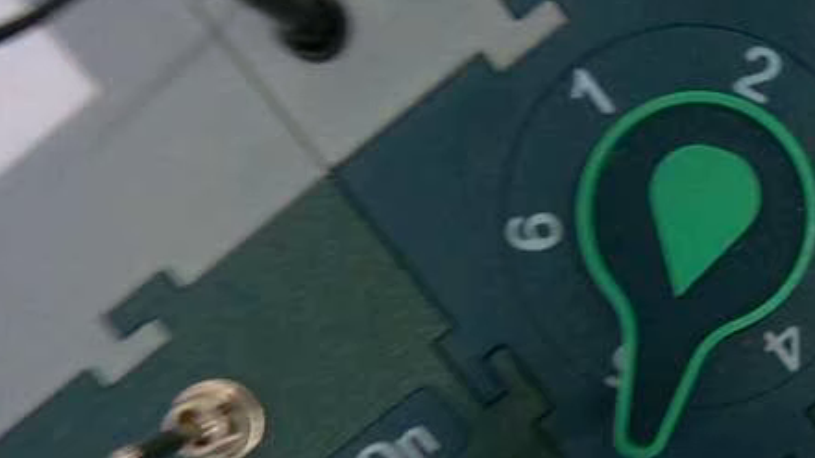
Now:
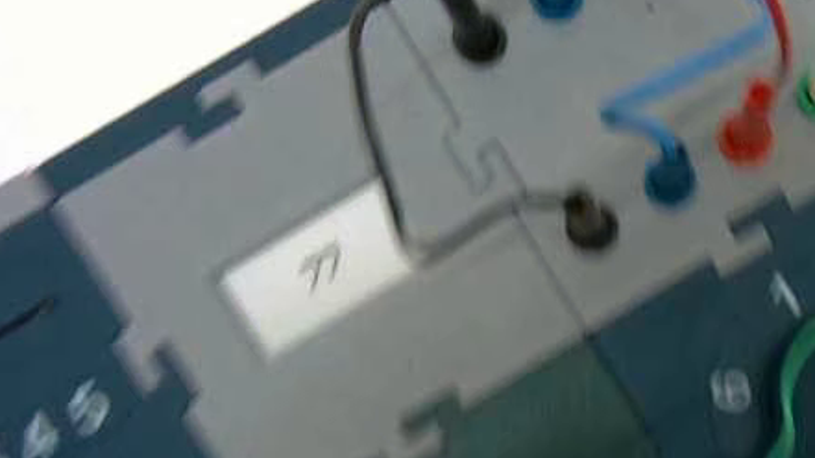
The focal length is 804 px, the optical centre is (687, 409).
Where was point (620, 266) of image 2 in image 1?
[359, 73]
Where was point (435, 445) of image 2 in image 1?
[156, 335]
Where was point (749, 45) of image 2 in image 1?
out of view
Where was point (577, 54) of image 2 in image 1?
out of view
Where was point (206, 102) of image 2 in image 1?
out of view
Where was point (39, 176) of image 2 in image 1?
out of view
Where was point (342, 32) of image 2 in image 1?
out of view
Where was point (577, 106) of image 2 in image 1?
out of view
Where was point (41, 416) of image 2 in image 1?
out of view
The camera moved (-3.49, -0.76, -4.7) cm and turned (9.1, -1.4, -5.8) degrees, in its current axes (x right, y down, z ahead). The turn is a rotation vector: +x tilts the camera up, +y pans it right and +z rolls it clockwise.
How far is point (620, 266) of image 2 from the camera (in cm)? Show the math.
Match in image 1: (359, 73)
Lens distortion: small
Corrected for the turn = (359, 73) rotated by (-9.1, 1.4, 5.8) degrees = (426, 189)
Shift in x = 426 - 620 = -194 px
Pixels from centre = 426 - 687 = -261 px
Depth = (focal length * move right - pixels from centre * move ahead) / shift = (804 * (-3.49) - (-261) * (-4.7)) / (-194) = (-2805.96 - 1226.7) / (-194) = -4032.66 / (-194) = 20.8 cm
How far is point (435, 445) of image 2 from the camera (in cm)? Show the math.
Match in image 1: (156, 335)
Lens distortion: small
Corrected for the turn = (156, 335) rotated by (-9.1, 1.4, 5.8) degrees = (191, 412)
Shift in x = 191 - 435 = -244 px
Pixels from centre = 191 - 687 = -496 px
Depth = (focal length * move right - pixels from centre * move ahead) / shift = (804 * (-3.49) - (-496) * (-4.7)) / (-244) = (-2805.96 - 2331.2) / (-244) = -5137.16 / (-244) = 21.1 cm
